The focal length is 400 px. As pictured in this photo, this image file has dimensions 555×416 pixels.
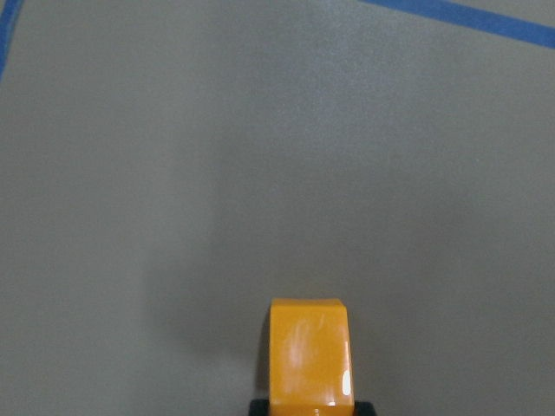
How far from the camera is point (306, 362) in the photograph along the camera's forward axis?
154 millimetres

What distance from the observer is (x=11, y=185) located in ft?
0.62

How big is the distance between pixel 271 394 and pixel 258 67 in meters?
0.14

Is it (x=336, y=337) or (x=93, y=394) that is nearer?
(x=336, y=337)

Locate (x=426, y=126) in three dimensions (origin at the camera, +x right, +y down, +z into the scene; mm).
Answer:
(69, -37, 188)

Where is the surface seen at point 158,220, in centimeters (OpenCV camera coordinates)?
(-5.6, 0.6, 18.7)

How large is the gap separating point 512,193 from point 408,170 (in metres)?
0.05

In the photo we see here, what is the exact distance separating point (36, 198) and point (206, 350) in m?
0.11

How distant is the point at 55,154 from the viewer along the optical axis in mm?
189

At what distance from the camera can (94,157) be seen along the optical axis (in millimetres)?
188

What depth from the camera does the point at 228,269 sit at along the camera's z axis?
18.5 centimetres

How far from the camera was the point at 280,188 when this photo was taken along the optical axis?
0.614 ft

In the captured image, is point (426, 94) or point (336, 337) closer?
point (336, 337)

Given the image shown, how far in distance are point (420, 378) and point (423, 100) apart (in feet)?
0.42

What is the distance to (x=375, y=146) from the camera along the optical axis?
0.19 m

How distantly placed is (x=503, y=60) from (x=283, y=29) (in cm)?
10.6

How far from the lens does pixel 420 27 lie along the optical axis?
0.19 metres

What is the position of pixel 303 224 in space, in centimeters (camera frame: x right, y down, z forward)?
(1.2, 0.8, 18.6)

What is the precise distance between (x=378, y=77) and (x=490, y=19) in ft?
0.20

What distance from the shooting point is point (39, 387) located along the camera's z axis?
183mm
